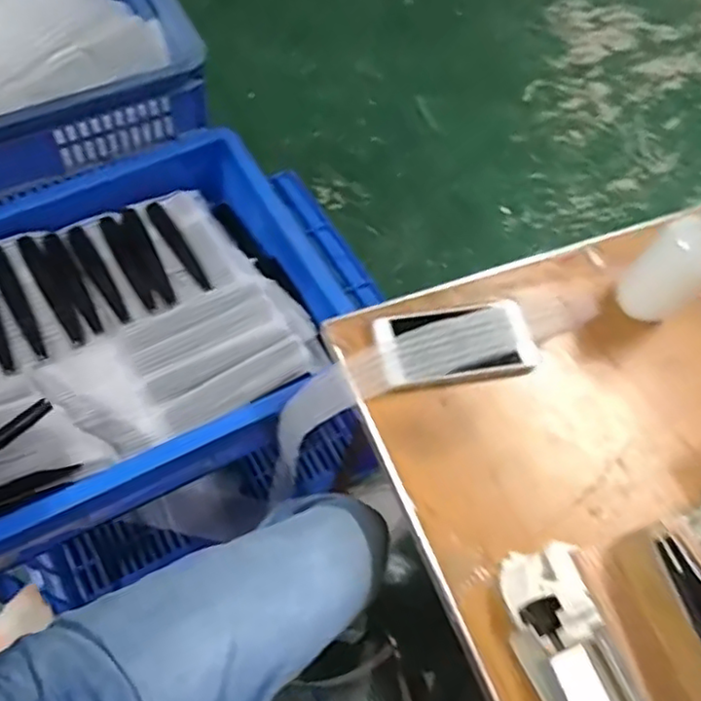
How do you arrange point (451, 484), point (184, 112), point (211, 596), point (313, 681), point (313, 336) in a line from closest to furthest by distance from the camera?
point (211, 596) < point (451, 484) < point (313, 336) < point (184, 112) < point (313, 681)

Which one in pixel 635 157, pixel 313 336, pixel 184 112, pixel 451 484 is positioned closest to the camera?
pixel 451 484

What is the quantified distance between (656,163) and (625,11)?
0.698m

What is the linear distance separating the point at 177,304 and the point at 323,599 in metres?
0.401

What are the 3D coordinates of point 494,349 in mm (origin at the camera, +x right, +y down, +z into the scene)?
(138, 0, 645)

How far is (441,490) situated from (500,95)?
60.62 inches

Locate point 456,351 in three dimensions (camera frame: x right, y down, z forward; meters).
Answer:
(0.100, 0.003, 0.635)

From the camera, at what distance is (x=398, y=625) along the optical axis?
1.142 m

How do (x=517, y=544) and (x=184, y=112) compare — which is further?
(x=184, y=112)

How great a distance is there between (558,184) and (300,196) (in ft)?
3.100

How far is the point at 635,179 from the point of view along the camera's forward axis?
1748 millimetres

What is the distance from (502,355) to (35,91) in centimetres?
58.8

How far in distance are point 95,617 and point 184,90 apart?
2.125 feet

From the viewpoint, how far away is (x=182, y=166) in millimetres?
900

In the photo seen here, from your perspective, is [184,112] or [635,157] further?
[635,157]

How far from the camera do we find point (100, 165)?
86.3cm

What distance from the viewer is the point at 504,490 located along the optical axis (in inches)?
23.81

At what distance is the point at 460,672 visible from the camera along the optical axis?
43.41 inches

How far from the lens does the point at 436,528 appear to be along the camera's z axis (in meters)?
0.578

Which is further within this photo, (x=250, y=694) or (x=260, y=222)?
(x=260, y=222)

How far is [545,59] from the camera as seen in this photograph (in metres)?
1.944

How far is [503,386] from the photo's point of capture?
64.1 cm

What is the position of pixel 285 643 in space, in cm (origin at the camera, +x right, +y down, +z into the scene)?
(-5.8, 25.9, 55.1)
